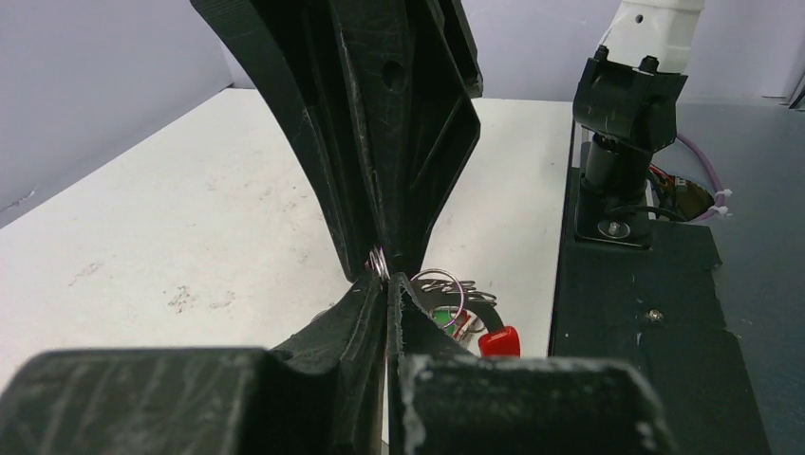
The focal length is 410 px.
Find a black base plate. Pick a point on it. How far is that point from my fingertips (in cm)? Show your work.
Where the fingertips would meet: pixel (386, 279), depth: about 14.9 cm
Black base plate: pixel (638, 315), depth: about 34.2 cm
Ahead = object depth - fingertip depth = 34.2 - 14.9 = 19.3 cm
Right of the fingertips: about 20.5 cm
Down from the fingertips: about 5.2 cm
Total distance = sqrt(ahead^2 + right^2 + down^2) = sqrt(19.3^2 + 20.5^2 + 5.2^2) = 28.6 cm
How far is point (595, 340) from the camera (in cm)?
32.8
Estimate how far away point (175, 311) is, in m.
0.400
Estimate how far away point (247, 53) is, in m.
0.136
